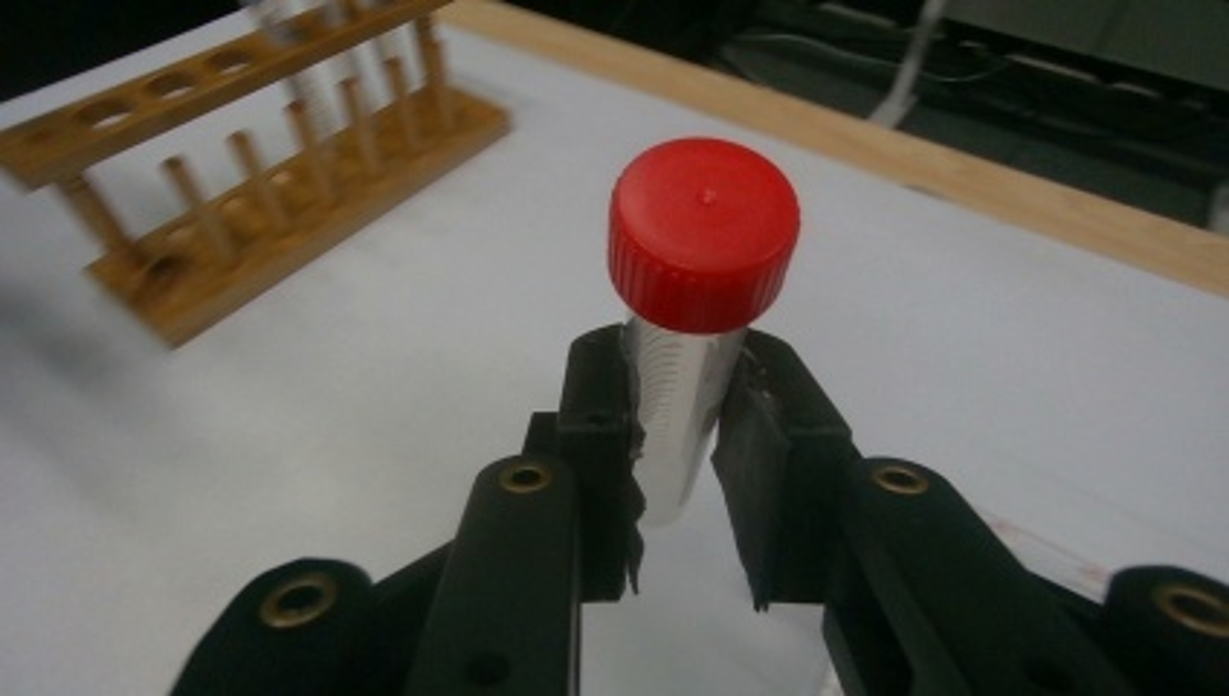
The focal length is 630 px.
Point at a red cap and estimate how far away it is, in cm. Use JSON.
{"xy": [702, 198], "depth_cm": 6.5}
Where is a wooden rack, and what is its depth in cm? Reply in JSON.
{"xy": [186, 271], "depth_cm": 30.6}
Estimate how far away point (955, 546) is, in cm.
6.1
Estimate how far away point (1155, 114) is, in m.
1.643
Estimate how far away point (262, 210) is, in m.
0.314
